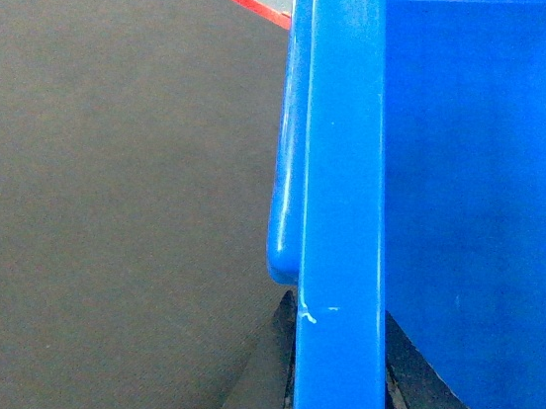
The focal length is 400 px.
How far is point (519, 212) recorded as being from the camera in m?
0.232

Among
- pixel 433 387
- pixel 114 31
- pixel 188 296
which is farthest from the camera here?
pixel 114 31

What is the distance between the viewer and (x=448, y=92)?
0.258 m

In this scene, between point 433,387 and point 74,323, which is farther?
point 74,323

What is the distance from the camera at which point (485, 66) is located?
10.22 inches

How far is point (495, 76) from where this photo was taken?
258mm

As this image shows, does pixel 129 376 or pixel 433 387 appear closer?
pixel 433 387

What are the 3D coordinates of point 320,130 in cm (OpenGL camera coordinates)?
(0.9, 1.4, -7.6)

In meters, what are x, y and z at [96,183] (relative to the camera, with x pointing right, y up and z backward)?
(-0.184, 0.022, -0.425)

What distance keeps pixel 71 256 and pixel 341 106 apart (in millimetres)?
357

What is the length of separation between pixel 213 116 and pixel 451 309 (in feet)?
1.165

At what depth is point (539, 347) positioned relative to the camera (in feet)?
0.692

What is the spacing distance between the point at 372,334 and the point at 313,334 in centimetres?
1.0

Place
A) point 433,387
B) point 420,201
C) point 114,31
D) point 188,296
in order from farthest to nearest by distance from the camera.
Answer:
point 114,31 > point 188,296 > point 420,201 > point 433,387

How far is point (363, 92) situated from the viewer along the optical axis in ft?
0.256

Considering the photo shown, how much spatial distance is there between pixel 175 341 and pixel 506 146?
28.1 cm

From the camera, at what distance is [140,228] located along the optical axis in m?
0.388

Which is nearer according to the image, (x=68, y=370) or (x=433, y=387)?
(x=433, y=387)

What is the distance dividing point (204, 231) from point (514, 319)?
266 mm

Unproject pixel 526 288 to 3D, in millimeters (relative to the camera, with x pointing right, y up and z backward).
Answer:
(145, -48, -220)

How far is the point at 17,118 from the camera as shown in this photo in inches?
19.02

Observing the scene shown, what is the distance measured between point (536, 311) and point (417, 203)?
0.294ft

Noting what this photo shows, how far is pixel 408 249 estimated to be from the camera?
0.237 metres
